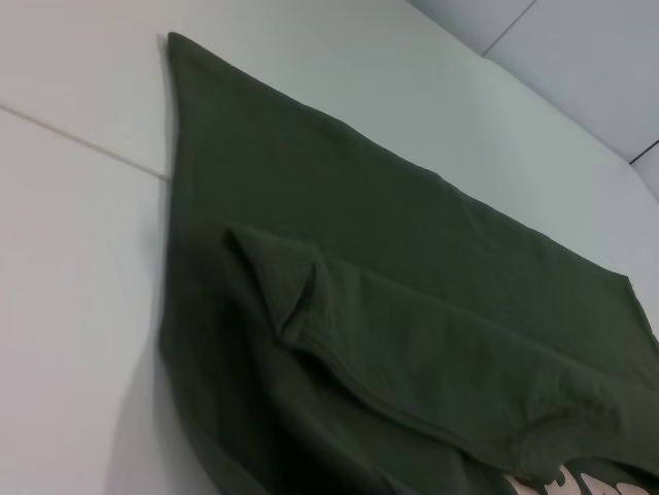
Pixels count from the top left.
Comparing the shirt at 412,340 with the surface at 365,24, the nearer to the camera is the shirt at 412,340.
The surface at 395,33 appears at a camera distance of seventy-two centimetres.
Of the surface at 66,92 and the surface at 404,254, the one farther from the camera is the surface at 404,254.
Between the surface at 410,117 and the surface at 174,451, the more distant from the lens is the surface at 410,117.
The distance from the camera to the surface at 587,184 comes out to eighty-four centimetres.
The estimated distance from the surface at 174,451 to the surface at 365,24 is fifty-five centimetres.
